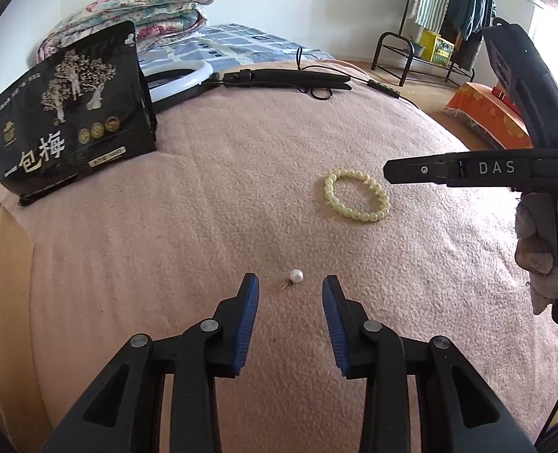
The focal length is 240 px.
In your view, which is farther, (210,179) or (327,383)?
(210,179)

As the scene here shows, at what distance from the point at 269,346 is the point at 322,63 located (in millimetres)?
544

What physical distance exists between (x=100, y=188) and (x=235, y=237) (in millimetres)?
161

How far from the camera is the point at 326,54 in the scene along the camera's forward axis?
539 millimetres

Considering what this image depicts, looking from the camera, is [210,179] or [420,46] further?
[420,46]

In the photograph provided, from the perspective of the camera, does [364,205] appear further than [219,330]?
Yes

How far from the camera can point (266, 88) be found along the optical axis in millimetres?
328

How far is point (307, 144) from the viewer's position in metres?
0.245

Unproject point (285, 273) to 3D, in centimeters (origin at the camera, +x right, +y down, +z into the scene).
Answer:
(0.4, 3.1, 15.7)

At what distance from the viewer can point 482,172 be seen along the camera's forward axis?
0.085 meters

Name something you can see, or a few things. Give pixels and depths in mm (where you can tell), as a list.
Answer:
- black snack pouch (69, 114)
- pink blanket (218, 217): 180 mm
- pearl stud earring (296, 275): 151 mm

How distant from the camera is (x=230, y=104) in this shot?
29.2cm

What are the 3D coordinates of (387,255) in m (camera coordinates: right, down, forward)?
(0.083, 0.023, 0.169)

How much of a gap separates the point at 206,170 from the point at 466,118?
1.703 m

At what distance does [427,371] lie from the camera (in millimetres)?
55

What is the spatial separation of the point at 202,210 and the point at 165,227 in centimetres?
3.3

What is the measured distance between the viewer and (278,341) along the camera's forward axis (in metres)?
0.130

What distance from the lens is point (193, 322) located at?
0.436 ft
